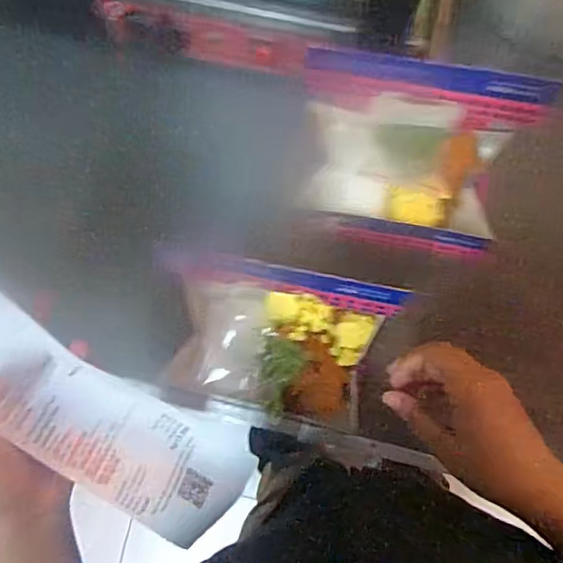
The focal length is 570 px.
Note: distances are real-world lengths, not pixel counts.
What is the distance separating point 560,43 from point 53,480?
1.835ft

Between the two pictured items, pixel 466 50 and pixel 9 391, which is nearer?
pixel 9 391

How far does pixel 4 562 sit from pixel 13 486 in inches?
2.02

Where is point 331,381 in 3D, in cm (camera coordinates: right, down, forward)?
(4.0, 8.6, 47.0)

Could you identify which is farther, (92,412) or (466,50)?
(466,50)

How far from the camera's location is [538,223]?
60.1cm

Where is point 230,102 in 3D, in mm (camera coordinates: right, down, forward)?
(-49, -161, 540)

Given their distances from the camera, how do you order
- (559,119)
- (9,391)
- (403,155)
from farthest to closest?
(559,119) > (403,155) > (9,391)

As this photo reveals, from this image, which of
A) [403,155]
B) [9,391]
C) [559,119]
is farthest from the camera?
[559,119]

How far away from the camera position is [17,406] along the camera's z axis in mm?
318

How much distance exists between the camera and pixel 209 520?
0.36 meters

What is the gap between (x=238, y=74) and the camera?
530 millimetres

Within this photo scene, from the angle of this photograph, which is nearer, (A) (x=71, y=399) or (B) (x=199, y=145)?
(A) (x=71, y=399)

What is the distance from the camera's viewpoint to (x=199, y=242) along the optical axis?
0.58 m

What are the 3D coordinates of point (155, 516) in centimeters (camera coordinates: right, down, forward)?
(-7.9, 14.8, 33.9)

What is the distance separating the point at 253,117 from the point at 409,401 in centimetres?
29.7

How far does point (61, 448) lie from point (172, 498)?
77 mm

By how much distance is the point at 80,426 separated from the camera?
338 mm

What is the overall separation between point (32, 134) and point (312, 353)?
14.54 inches

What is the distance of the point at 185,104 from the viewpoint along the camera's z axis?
1.820 ft

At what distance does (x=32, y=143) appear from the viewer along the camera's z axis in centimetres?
58.8

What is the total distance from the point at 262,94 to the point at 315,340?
0.23m

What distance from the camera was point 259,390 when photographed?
47.7 cm
